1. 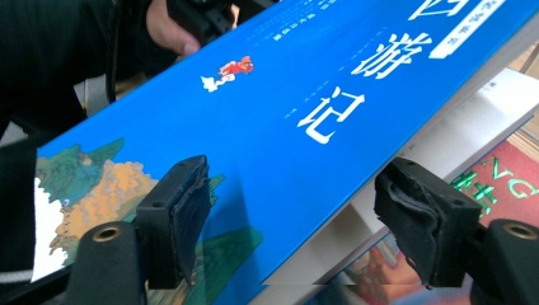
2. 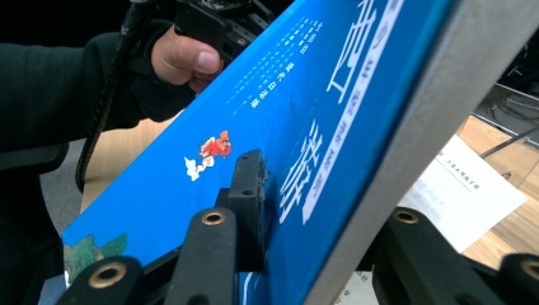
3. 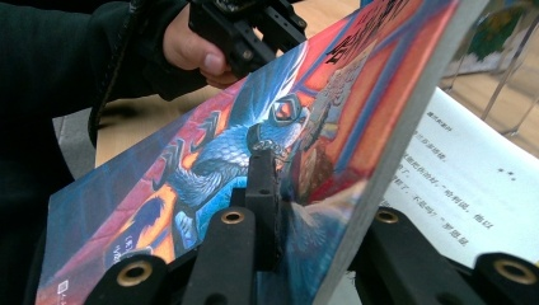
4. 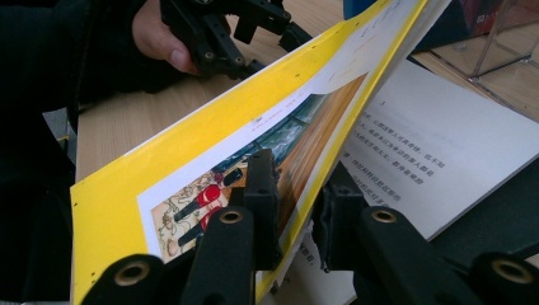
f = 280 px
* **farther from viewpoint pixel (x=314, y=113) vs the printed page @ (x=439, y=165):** the printed page @ (x=439, y=165)
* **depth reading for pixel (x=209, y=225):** 67 mm
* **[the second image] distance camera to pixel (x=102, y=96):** 278 mm
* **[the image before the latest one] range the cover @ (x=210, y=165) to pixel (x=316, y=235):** 80 mm
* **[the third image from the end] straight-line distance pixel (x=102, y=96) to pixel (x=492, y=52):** 314 mm
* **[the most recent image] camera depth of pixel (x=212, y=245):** 60 mm
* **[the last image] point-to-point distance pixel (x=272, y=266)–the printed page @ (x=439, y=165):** 150 mm
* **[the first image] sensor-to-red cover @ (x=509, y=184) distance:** 123 mm
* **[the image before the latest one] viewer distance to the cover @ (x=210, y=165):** 141 mm
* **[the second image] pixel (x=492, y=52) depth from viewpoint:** 40 mm
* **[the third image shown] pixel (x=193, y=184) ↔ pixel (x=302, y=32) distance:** 183 mm
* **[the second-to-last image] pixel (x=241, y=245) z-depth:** 65 mm
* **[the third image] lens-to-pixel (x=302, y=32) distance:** 251 mm
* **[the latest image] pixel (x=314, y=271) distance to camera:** 157 mm
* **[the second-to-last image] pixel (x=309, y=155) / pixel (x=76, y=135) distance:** 1663 mm
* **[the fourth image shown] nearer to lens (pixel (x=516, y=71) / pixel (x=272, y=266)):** pixel (x=272, y=266)
